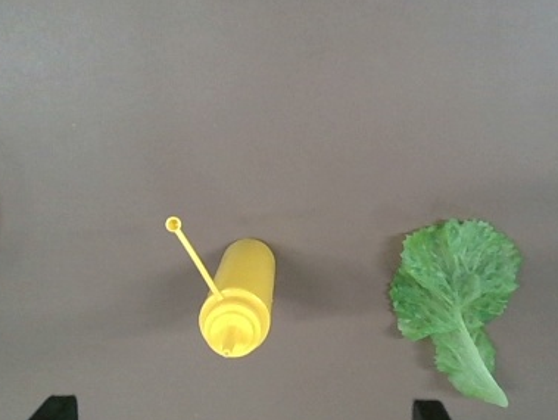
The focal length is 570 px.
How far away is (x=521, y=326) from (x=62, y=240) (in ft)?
1.41

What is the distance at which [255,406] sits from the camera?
54.4cm

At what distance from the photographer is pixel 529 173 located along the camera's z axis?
0.50m

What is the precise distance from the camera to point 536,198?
0.50 m

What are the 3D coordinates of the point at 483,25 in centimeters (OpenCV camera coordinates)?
(17.2, -15.5, 47.3)

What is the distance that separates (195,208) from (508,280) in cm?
28.4

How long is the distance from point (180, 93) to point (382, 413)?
0.35m

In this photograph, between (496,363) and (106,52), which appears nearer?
(106,52)

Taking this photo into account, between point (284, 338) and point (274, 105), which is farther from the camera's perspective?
point (284, 338)

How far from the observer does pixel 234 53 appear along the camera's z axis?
481mm

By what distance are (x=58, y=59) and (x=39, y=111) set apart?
1.88 inches

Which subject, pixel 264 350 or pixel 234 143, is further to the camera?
pixel 264 350

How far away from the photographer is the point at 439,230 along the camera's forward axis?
0.50 meters

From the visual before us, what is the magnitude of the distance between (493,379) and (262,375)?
0.22m

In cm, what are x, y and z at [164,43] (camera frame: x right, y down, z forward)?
(-9.7, -14.1, 48.1)

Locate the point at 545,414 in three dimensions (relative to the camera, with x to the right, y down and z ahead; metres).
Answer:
(0.256, 0.197, 0.541)

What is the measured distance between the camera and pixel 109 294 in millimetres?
525

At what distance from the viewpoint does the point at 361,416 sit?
0.54m

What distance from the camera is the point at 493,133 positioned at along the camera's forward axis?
0.49 meters

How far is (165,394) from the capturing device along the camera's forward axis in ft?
1.78

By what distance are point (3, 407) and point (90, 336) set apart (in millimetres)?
115
